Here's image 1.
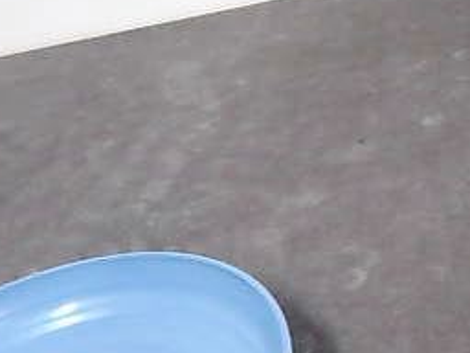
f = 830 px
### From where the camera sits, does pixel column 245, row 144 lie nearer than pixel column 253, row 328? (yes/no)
no

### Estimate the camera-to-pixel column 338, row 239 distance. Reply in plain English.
Pixel column 338, row 239 sits about 380 mm away.

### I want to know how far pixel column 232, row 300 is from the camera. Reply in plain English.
Roughly 335 mm.

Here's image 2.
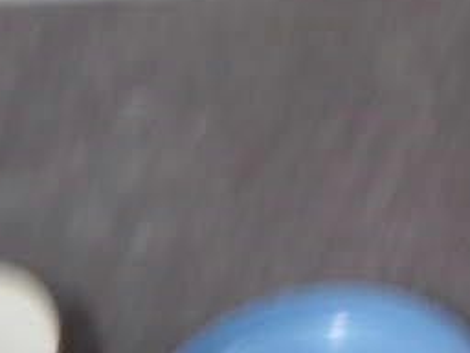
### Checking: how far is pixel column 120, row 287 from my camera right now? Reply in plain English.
It's roughly 552 mm from the lens.

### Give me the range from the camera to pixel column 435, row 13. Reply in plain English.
Roughly 685 mm.

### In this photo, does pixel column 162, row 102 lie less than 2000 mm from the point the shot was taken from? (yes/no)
yes

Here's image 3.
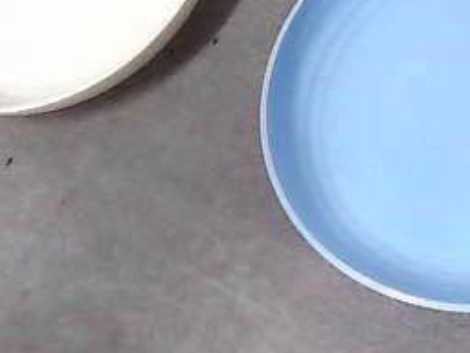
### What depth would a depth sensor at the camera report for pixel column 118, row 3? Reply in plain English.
I'd say 451 mm.

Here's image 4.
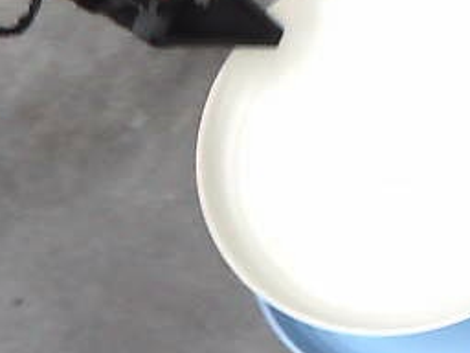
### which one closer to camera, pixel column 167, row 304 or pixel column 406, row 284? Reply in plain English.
Pixel column 406, row 284, it seems.

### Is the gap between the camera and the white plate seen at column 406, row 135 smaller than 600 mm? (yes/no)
yes

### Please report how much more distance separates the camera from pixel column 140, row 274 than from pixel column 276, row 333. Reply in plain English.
Around 75 mm deeper.

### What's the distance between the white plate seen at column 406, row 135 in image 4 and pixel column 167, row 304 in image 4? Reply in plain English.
Close to 165 mm.

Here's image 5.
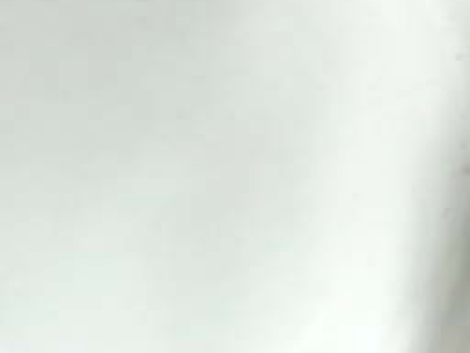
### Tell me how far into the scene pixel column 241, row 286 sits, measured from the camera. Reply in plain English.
The depth is 207 mm.

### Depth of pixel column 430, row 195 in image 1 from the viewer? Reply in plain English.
Maybe 388 mm.

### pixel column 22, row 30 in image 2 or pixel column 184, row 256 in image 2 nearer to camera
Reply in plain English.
That's pixel column 184, row 256 in image 2.

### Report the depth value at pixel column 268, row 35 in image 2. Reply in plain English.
735 mm from the camera.

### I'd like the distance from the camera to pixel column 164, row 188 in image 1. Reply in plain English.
481 mm, roughly.

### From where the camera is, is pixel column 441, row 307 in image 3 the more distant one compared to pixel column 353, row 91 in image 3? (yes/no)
no

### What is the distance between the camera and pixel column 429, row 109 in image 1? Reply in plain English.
About 465 mm.

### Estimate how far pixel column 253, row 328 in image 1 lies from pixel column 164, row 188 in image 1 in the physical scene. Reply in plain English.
Roughly 177 mm.

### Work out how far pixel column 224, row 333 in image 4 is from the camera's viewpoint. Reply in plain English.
Around 443 mm.

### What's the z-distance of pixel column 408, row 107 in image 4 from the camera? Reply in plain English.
I'd estimate 397 mm.

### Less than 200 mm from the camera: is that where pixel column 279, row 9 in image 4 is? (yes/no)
no

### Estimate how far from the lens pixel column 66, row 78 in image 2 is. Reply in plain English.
Pixel column 66, row 78 in image 2 sits about 780 mm away.

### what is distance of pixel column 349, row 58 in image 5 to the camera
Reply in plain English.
It's roughly 202 mm from the lens.

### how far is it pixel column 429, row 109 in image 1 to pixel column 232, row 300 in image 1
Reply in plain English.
192 mm

